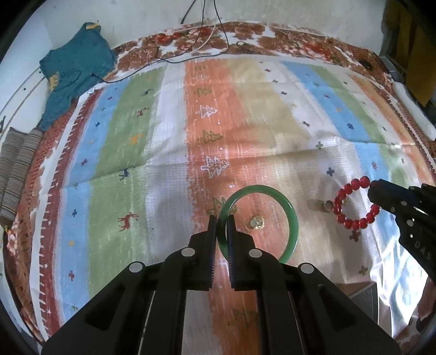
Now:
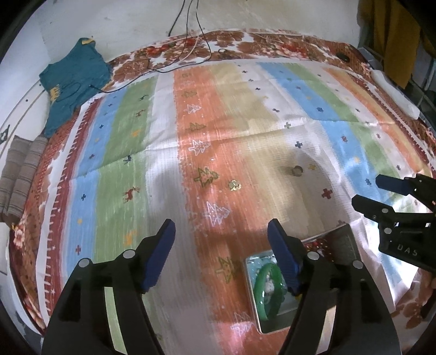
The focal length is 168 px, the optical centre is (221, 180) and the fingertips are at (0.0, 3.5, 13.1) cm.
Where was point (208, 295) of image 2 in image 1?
[219, 347]
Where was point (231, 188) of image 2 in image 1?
[253, 227]
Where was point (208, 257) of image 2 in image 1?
[222, 310]
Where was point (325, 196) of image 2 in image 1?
[353, 239]
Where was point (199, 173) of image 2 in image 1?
[213, 204]
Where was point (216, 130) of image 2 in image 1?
[237, 145]
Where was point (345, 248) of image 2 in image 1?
[365, 302]
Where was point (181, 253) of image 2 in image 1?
[191, 308]
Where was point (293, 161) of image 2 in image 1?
[324, 193]
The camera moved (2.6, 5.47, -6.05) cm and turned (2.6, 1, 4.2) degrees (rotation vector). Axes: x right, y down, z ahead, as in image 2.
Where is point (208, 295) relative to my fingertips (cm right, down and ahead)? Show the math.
Match in image 1: (219, 347)
Lens distortion: too large to triangulate
Estimated depth ≈ 17.7 cm
Right of the camera ≈ -1.6 cm
Down from the camera ≈ 14.7 cm
From the fingertips = (right, down, depth) − fingertips = (-1.6, 14.7, 17.7) − (0.0, 3.5, 13.1) = (-1.6, 11.2, 4.6) cm
Between the fingers? no
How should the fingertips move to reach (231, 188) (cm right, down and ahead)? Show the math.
Match in image 1: (253, 227)
Lens distortion: small
With the camera's turn undone = (253, 227) rotated by (-2.6, -1, -4.2) degrees = (254, 233)
Disparity in y = 233 − 188 = 45 px
Pixels from centre = 233 − 180 = 53 px
Depth = (focal length × move down − pixels from centre × move ahead) / disparity = (168 × 5.47 − 53 × (-6.05)) / 45 = (918.96 − (-320.65)) / 45 = 1239.61 / 45 = 27.5 cm
Right of the camera = (x − centre x) × depth / focal length = (231 − 221) × 27.5 / 168 = 1.6 cm
Down from the camera = (y − centre y) × depth / focal length = (188 − 180) × 27.5 / 168 = 1.3 cm
From the fingertips = (right, down, depth) − fingertips = (1.6, 1.3, 27.5) − (0.0, 3.5, 13.1) = (1.6, -2.2, 14.4) cm
Between the fingers? no
